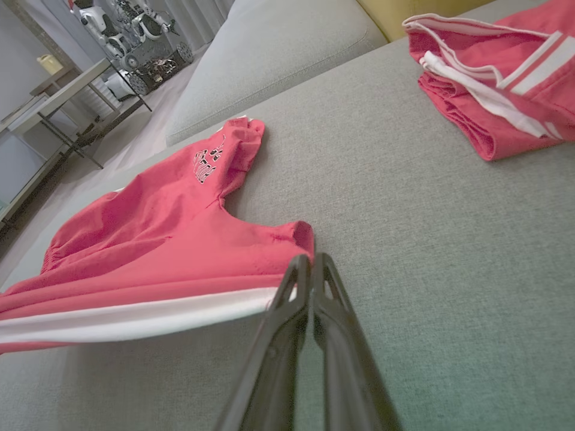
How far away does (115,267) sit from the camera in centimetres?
26.7

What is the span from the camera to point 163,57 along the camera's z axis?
3129 mm

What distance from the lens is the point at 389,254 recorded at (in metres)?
0.192

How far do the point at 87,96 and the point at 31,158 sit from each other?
1.110 metres

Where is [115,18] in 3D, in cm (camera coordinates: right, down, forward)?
(-174.0, -199.0, 318.3)

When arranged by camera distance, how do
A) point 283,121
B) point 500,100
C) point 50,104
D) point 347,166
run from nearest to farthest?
point 500,100 → point 347,166 → point 283,121 → point 50,104

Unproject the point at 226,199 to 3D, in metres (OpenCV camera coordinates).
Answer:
(-0.063, -0.016, 0.312)

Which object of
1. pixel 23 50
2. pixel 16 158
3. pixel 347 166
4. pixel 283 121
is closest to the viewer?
pixel 347 166

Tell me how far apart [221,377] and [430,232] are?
175 millimetres

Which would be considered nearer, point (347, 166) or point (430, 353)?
point (430, 353)

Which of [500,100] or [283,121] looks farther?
[283,121]

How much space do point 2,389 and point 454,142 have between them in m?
0.521

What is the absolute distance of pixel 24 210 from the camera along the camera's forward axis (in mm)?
2382

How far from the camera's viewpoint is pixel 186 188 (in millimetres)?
328

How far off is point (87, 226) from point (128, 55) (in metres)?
3.381

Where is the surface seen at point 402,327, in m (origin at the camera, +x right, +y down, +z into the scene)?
(0.068, 0.066, 0.164)

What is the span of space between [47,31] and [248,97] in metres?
3.614

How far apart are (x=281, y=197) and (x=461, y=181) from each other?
14.6 cm

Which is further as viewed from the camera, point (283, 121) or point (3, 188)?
point (3, 188)

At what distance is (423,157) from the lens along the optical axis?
226 mm

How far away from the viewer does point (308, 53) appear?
24.69 inches

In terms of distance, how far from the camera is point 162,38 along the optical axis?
10.155ft

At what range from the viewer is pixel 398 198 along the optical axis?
214 millimetres
